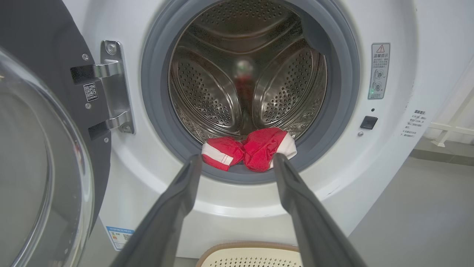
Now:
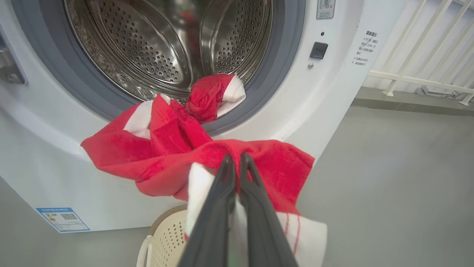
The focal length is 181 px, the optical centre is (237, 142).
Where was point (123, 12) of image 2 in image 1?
[195, 71]
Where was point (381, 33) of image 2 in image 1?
[429, 111]
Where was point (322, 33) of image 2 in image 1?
[372, 109]
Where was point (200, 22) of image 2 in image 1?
[256, 81]
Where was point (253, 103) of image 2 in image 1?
[304, 160]
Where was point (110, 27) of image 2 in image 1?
[183, 81]
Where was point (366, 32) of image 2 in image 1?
[415, 111]
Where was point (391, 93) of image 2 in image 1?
[442, 144]
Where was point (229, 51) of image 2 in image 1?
[276, 103]
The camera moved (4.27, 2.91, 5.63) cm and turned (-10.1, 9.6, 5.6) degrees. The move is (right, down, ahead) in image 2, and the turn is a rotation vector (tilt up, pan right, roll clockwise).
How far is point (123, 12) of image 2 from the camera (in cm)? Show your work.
In image 1: (195, 71)
Lens distortion: too large to triangulate
Depth by eye ≈ 47.8 cm
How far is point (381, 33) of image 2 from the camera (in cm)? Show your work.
In image 1: (429, 111)
Lens distortion: too large to triangulate
Depth by eye ≈ 24.8 cm
